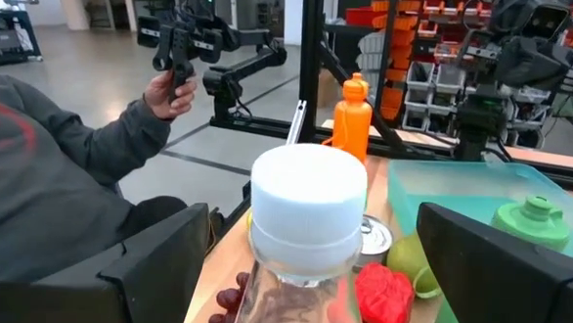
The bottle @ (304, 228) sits 8 cm from the camera.
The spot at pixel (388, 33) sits 232 cm from the camera.
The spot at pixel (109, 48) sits 527 cm from the camera.
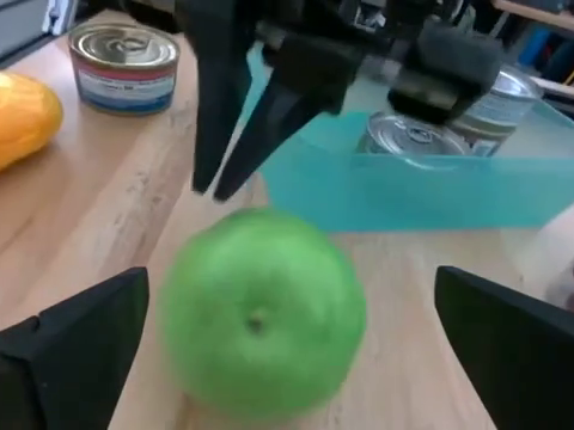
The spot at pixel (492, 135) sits 33 cm from the camera.
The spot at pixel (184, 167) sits 27 cm from the camera.
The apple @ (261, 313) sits 12 cm from the camera.
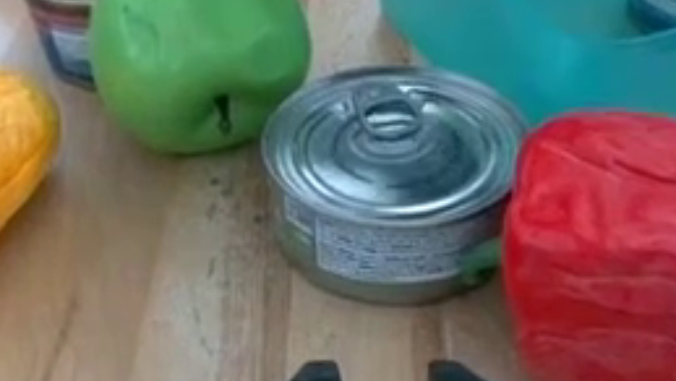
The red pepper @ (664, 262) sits 19 cm from the camera.
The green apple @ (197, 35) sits 28 cm from the camera.
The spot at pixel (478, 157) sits 26 cm from the camera.
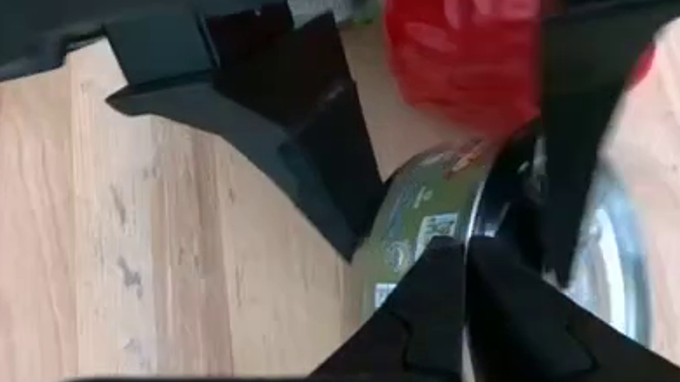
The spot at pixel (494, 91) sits 14 cm from the camera.
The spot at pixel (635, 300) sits 12 cm from the camera.
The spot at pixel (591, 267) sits 12 cm from the camera.
